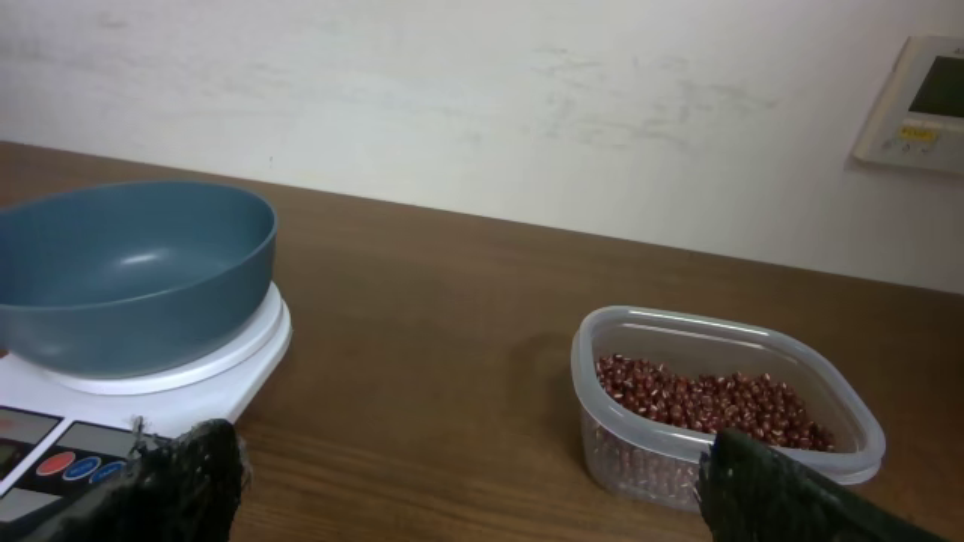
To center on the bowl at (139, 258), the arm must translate left.
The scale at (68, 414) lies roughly 29.0 cm from the fingertips.
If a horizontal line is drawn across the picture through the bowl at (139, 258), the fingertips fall below it.
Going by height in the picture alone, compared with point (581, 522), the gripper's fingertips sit higher.
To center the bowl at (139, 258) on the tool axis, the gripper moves 25.2 cm left and 6.9 cm down.
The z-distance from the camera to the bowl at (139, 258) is 35.8 cm.
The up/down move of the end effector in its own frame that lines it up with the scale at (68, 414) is 11.4 cm down.
